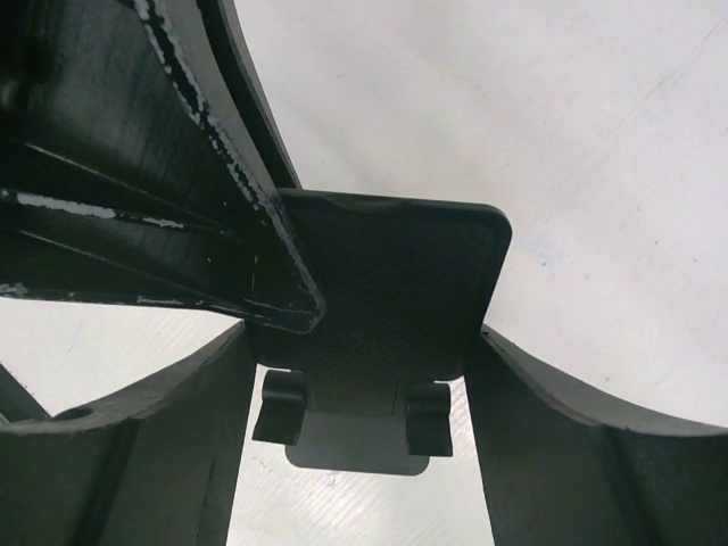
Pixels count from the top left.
The spot at pixel (x=140, y=23) is at a depth of 7 cm.
Between the spot at pixel (x=212, y=94) and the spot at pixel (x=598, y=269), the distance is 27 cm.
The spot at pixel (x=183, y=519) appears at a camera distance of 9 cm.
The estimated depth of the spot at pixel (x=654, y=104) from the camera is 29 cm.
